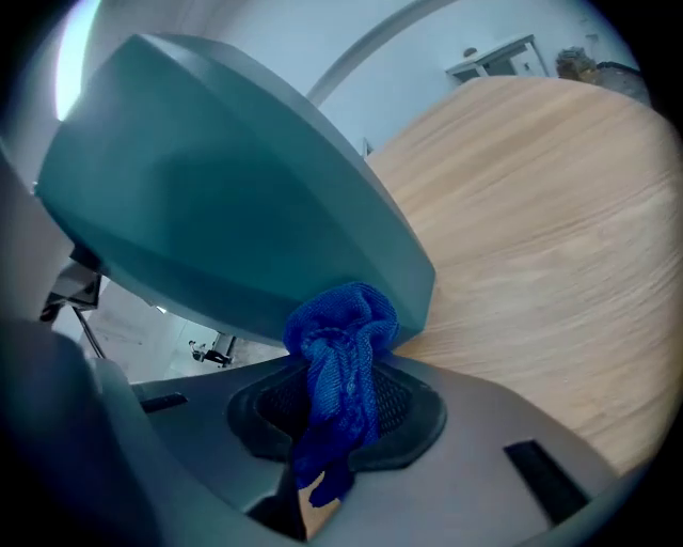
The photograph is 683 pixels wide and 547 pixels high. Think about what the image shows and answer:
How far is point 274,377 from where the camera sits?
68 mm

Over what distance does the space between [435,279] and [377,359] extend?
4.42 inches

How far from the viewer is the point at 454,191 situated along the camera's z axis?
18.6 centimetres

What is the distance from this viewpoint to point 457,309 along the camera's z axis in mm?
125

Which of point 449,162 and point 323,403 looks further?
point 449,162

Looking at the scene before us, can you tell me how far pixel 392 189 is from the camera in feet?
1.095

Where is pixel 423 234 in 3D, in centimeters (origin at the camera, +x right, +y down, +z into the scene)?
(11.2, -4.8, 19.8)

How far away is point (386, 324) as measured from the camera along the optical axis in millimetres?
94

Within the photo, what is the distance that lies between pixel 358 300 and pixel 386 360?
39 millimetres

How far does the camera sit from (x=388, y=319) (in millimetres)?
96

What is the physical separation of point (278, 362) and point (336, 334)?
36mm

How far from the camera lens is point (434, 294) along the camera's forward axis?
0.148 metres

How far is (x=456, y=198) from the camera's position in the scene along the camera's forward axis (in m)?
0.179

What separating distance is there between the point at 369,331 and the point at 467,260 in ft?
0.419

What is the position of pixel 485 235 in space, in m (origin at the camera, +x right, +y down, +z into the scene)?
(0.149, -0.036, 0.130)

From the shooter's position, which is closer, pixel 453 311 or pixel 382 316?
pixel 382 316

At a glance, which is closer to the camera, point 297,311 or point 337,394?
point 337,394

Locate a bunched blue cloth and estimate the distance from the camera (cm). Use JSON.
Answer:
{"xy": [339, 354], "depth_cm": 8.0}
